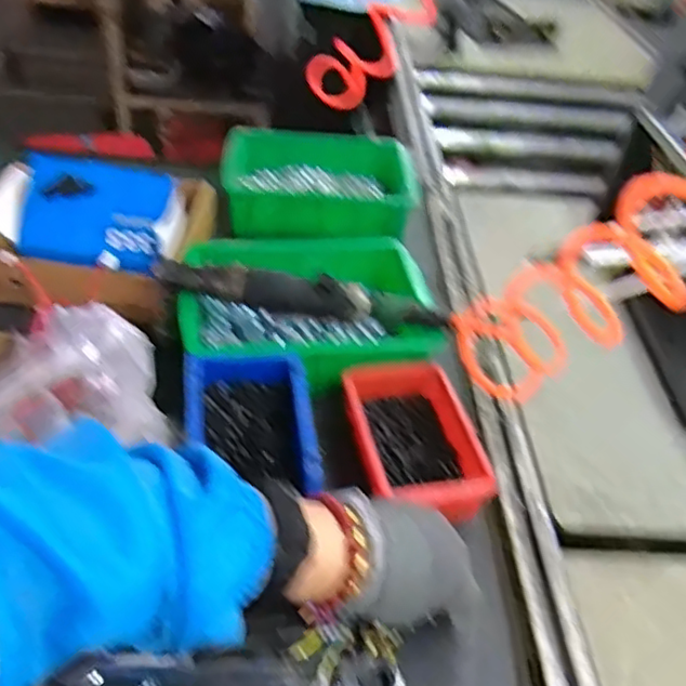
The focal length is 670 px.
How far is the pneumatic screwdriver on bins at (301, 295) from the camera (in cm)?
64.6
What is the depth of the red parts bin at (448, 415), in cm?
59.9
